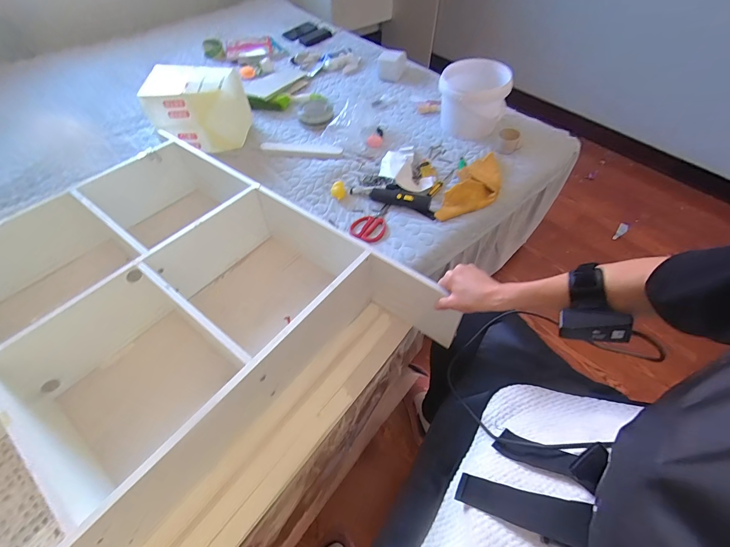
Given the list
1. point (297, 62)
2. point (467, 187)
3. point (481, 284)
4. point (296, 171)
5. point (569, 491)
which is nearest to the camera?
point (569, 491)

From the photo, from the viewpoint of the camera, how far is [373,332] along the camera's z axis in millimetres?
680

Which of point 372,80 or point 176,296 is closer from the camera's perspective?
point 176,296

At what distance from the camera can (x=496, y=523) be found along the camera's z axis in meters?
0.357

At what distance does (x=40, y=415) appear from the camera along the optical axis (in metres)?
0.571

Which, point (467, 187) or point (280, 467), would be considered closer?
point (280, 467)

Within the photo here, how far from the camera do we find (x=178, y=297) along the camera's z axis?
0.541 m

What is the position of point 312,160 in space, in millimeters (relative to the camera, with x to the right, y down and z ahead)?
(-155, -333, 1001)

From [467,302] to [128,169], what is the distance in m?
0.806

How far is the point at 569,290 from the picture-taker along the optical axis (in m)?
0.421

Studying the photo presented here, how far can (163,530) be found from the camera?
0.486 meters

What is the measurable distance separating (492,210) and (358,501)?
0.813 metres

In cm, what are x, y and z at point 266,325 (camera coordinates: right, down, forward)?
(-22.0, 11.7, 75.9)

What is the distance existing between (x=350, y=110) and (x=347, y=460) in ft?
3.097

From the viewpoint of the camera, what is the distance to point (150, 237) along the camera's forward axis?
84.0cm

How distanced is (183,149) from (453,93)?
0.733m

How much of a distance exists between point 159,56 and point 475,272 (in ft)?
5.476

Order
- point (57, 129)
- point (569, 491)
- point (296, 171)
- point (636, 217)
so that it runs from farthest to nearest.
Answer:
point (636, 217)
point (57, 129)
point (296, 171)
point (569, 491)

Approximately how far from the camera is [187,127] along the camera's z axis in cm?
97.8

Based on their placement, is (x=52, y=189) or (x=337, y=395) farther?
(x=52, y=189)

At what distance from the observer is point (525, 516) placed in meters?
0.320

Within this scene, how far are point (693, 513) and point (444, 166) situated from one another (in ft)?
3.011

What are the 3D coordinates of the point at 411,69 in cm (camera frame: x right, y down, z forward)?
(17.3, -75.7, 126.7)
